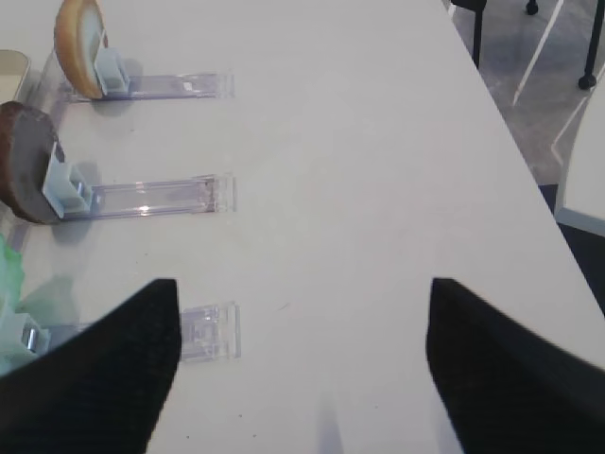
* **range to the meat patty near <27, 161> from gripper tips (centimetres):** 29
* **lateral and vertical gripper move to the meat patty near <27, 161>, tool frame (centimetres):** left by 20 and down by 2
